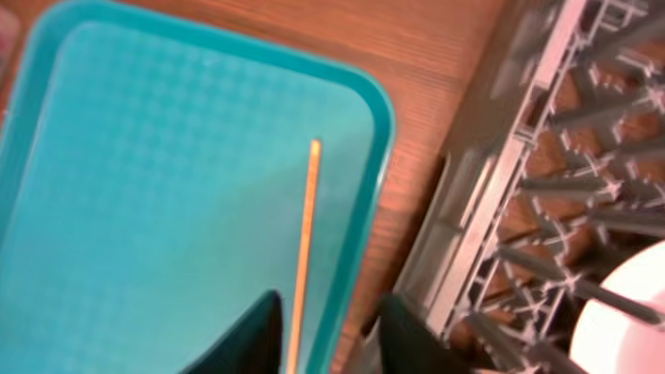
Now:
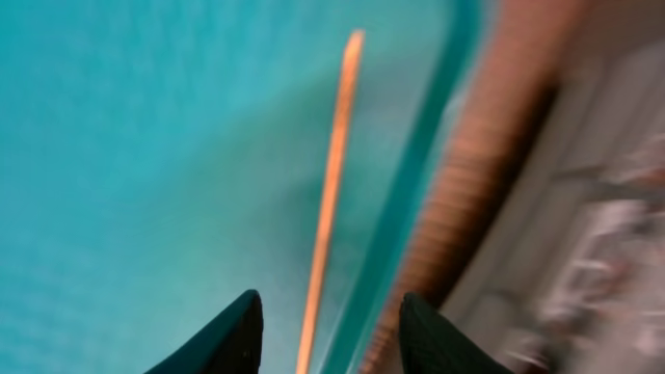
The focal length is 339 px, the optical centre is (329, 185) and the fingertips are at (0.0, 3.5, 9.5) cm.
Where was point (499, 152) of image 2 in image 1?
[411, 209]
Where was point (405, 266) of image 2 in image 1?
[356, 287]
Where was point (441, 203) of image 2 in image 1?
[376, 244]
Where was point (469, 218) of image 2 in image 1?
[394, 253]
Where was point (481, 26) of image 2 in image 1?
[393, 129]
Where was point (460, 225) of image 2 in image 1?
[389, 258]
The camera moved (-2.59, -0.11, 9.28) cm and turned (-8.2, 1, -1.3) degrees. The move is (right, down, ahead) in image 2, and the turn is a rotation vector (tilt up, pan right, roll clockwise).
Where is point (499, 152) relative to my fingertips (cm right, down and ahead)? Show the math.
In image 1: (411, 209)
Lens distortion: small
Without the rotation = (411, 209) rotated by (8.2, -1, 1.3) degrees = (405, 162)
Parallax in x = 405 - 499 = -94 px
Pixels from centre = 405 - 329 = 76 px
Depth = (focal length * move right - pixels from centre * move ahead) / parallax = (339 * (-2.59) - 76 * 9.28) / (-94) = (-878.01 - 705.28) / (-94) = -1583.29 / (-94) = 16.8 cm
Right of the camera = (x - centre x) * depth / focal length = (499 - 329) * 16.8 / 339 = 8.4 cm
Down from the camera = (y - centre y) * depth / focal length = (152 - 185) * 16.8 / 339 = -1.6 cm
From the fingertips = (right, down, depth) - fingertips = (8.4, -1.6, 16.8) - (0.0, 3.5, 9.5) = (8.4, -5.1, 7.3) cm
Would the fingertips close on that exact spot? no
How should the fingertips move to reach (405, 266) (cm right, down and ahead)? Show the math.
In image 1: (356, 287)
Lens distortion: small
Without the rotation = (356, 287) rotated by (8.2, -1, 1.3) degrees = (348, 236)
Parallax in x = 348 - 405 = -57 px
Pixels from centre = 348 - 329 = 19 px
Depth = (focal length * move right - pixels from centre * move ahead) / parallax = (339 * (-2.59) - 19 * 9.28) / (-57) = (-878.01 - 176.32) / (-57) = -1054.33 / (-57) = 18.5 cm
Right of the camera = (x - centre x) * depth / focal length = (405 - 329) * 18.5 / 339 = 4.1 cm
Down from the camera = (y - centre y) * depth / focal length = (266 - 185) * 18.5 / 339 = 4.4 cm
From the fingertips = (right, down, depth) - fingertips = (4.1, 4.4, 18.5) - (0.0, 3.5, 9.5) = (4.1, 0.9, 9.0) cm
Would the fingertips close on that exact spot? no
